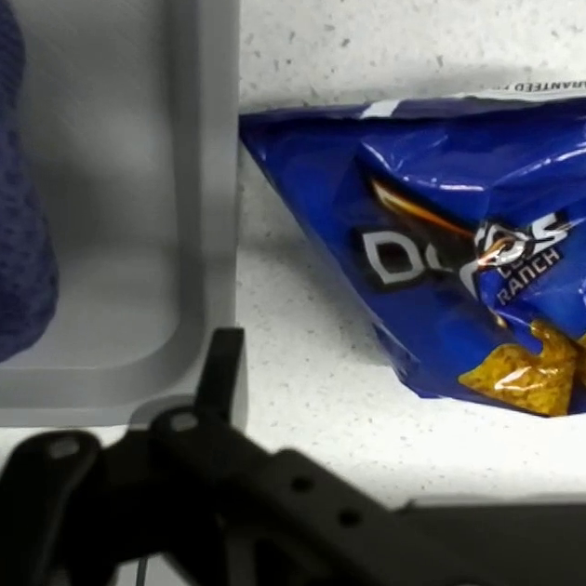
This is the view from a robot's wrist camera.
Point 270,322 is 0.0 cm above the work surface.
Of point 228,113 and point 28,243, point 228,113 is lower.
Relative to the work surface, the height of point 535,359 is 5.2 cm.
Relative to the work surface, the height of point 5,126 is 6.2 cm.
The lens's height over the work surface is 19.7 cm.
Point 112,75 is 0.0 cm above the work surface.
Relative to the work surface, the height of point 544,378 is 5.2 cm.
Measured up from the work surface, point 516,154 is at 5.0 cm.
